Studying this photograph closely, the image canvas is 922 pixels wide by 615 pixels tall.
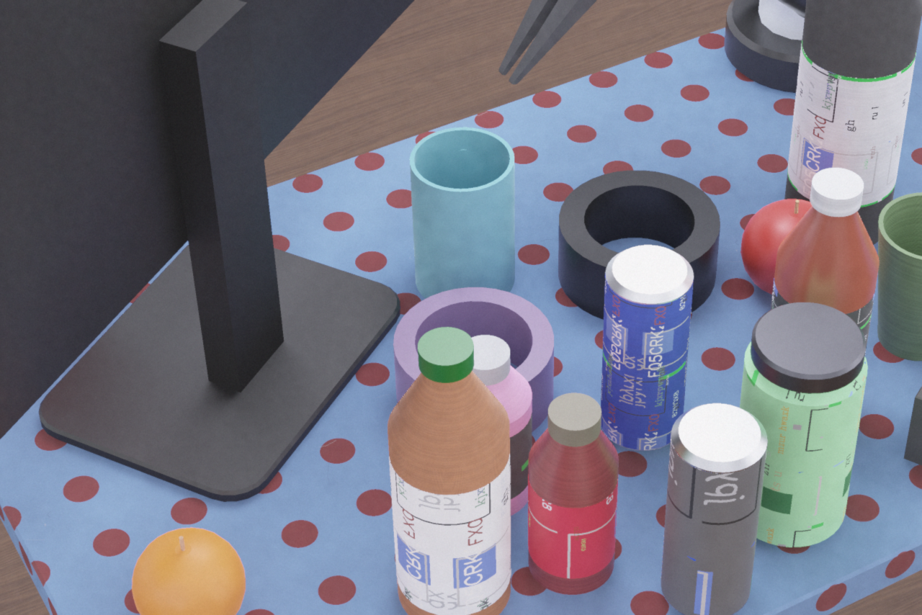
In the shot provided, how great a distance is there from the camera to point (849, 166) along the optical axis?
4.512 feet

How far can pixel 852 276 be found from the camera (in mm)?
1195

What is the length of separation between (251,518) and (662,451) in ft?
0.86

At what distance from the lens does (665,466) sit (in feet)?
4.18

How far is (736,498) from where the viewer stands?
43.65 inches

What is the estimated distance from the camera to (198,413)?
1.30 meters

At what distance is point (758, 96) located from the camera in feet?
5.14

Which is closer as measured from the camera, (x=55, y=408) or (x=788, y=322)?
(x=788, y=322)

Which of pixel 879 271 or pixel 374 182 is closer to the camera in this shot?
pixel 879 271

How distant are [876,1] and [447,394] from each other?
427 millimetres

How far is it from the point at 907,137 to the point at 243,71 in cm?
57.1

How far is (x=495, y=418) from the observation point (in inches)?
43.23

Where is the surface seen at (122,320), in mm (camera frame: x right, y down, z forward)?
(-231, 9, 1373)

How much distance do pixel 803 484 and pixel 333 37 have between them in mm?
437

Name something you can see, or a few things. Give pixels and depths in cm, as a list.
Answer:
- bottle (450,485): 109.5 cm

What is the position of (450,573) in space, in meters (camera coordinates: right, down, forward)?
(-0.006, 0.151, 1.144)

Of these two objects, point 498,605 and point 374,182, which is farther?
point 374,182

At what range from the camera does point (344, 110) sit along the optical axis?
2.85 m
